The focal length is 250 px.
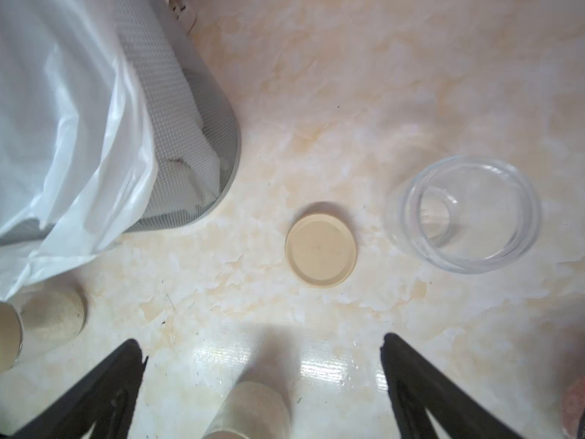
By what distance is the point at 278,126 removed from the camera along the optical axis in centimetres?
32.9

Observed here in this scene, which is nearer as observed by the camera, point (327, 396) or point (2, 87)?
point (2, 87)

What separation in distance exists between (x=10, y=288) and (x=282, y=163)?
27.5cm

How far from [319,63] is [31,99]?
1.031 feet

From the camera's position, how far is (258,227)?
0.33m

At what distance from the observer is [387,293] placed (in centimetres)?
30.4

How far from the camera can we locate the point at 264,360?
12.53 inches

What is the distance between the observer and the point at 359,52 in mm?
320

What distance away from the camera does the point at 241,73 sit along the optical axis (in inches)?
13.37

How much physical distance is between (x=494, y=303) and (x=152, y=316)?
0.42 meters

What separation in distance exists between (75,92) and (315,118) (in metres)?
0.27

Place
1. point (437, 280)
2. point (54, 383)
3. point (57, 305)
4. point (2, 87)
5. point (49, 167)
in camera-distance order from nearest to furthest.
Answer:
point (2, 87), point (49, 167), point (437, 280), point (57, 305), point (54, 383)

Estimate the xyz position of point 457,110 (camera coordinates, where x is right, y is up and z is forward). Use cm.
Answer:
(18.6, 11.6, 30.3)

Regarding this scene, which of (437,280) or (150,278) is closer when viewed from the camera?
(437,280)

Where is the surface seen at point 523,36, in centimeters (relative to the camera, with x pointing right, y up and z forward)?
(25.1, 18.8, 29.9)

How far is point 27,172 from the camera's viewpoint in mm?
94

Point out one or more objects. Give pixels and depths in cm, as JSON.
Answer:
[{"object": "moldy rice", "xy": [52, 315], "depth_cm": 30.8}]

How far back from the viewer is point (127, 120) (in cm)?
11.6
